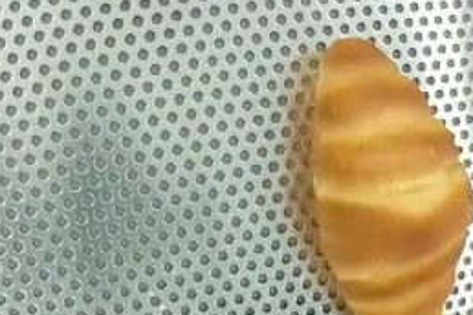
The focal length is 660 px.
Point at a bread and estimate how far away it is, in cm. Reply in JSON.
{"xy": [387, 195], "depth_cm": 24.9}
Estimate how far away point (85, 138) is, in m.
0.27
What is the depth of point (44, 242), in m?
0.27
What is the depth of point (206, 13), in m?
0.27
